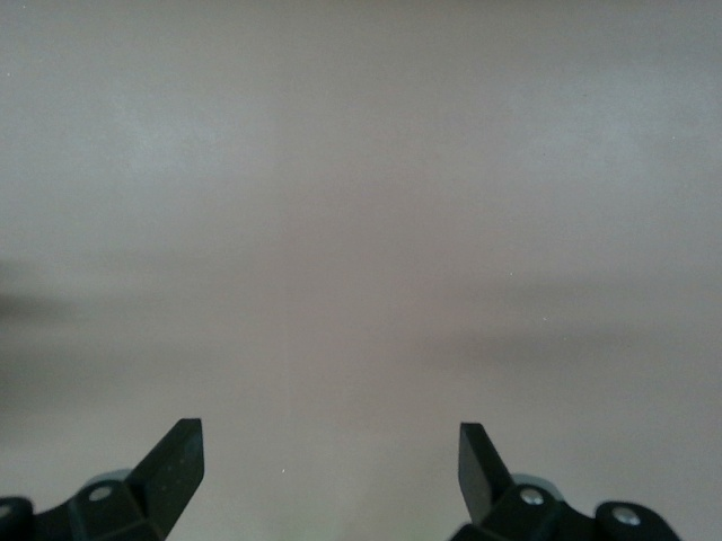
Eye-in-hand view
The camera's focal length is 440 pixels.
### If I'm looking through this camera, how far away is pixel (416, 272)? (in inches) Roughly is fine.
23 inches

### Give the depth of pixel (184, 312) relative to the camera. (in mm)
583 millimetres

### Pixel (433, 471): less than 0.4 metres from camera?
nope

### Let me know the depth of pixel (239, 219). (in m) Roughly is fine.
0.56 metres

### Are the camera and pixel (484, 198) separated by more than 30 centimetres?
yep

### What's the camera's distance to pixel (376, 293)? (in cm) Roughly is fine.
58 centimetres

